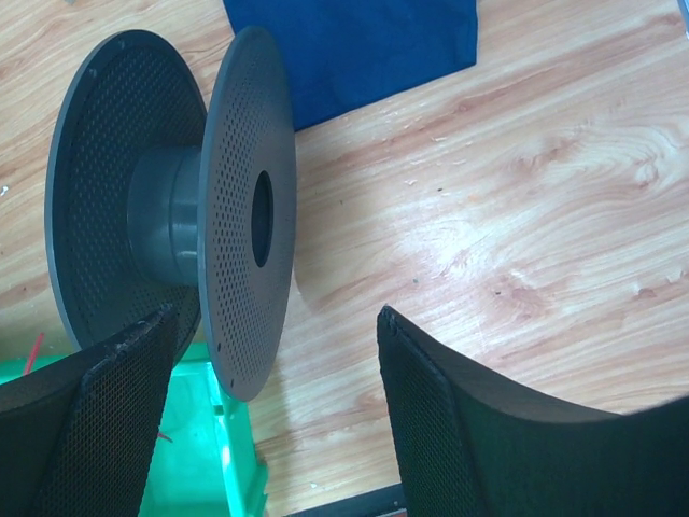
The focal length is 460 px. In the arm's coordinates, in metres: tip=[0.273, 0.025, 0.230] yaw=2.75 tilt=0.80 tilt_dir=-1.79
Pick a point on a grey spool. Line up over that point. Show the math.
Grey spool: at (169, 191)
Spot straight below the gripper: (337, 259)
Offset right in the image ≈ -0.069 m
Offset up in the image ≈ 0.045 m
Image right, in the arm's axes = (cos(yaw), sin(yaw)) = (cos(2.75), sin(2.75)) = (-0.924, 0.382)
Image up, in the arm's axes = (-sin(yaw), cos(yaw)) = (-0.382, -0.924)
Move = offset right × image right + offset up × image up = -0.069 × (-0.924, 0.382) + 0.045 × (-0.382, -0.924) = (0.047, -0.068) m
Target = tip + move = (0.273, 0.025) + (0.047, -0.068) = (0.320, -0.043) m
Length of the move = √(0.047² + (-0.068)²) = 0.083 m
Lined up before moving (within 0.02 m)? 0.083 ≥ 0.02, so no
